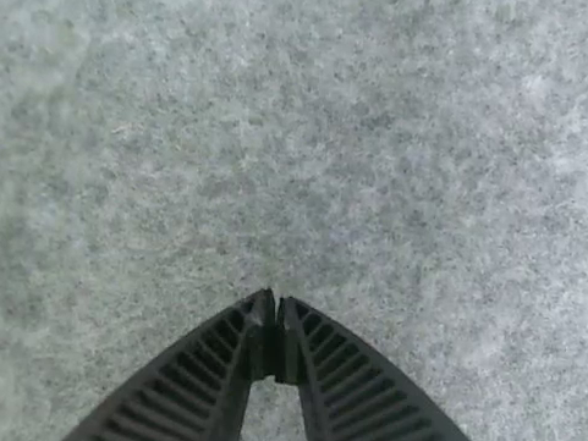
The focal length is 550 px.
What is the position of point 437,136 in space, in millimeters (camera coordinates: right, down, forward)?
(40, -24, 155)

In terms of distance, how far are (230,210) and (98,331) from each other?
44 mm

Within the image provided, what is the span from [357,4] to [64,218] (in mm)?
96

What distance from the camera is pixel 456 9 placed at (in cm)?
15.7

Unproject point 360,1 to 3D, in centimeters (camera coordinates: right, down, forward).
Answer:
(1.8, -6.0, 15.2)

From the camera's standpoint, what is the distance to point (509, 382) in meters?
0.155

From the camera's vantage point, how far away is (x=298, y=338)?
113 millimetres

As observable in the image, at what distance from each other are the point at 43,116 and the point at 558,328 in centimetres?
14.9

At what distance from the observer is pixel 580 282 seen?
16.0 centimetres

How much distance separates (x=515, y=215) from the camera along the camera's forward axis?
0.516ft

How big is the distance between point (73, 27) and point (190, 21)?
0.029 metres

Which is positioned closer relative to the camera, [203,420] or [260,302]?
[203,420]

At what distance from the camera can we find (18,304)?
0.445 feet

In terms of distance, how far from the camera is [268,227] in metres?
0.146

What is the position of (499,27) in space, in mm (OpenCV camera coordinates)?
(59, -55, 159)

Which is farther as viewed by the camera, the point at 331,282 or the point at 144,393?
the point at 331,282

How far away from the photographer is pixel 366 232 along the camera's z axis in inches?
5.91

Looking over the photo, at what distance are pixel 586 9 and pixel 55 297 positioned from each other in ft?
0.551

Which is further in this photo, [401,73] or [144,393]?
[401,73]

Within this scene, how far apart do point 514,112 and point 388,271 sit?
0.059 metres

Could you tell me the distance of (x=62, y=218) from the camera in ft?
0.453
